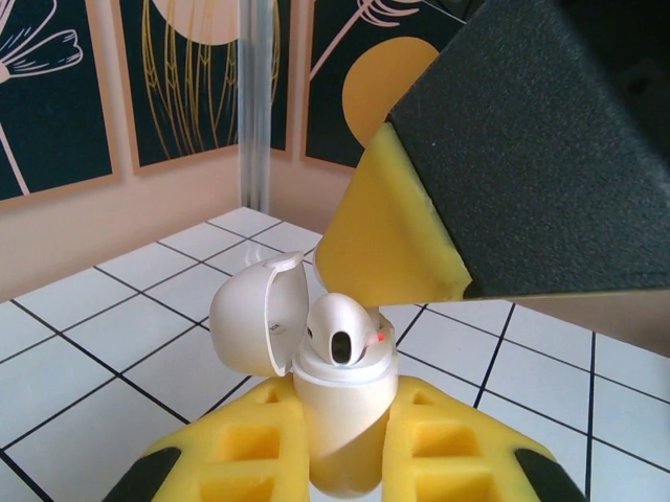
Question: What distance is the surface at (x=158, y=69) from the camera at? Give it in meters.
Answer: That's 0.568 meters.

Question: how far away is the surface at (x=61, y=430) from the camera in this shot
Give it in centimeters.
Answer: Depth: 33.6 centimeters.

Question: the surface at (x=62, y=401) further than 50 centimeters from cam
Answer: no

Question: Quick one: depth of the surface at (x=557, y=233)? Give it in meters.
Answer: It's roughly 0.062 meters from the lens.

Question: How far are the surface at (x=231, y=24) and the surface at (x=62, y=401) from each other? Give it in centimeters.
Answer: Roughly 58.2 centimeters.

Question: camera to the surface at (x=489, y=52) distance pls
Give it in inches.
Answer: 2.6 inches, roughly.

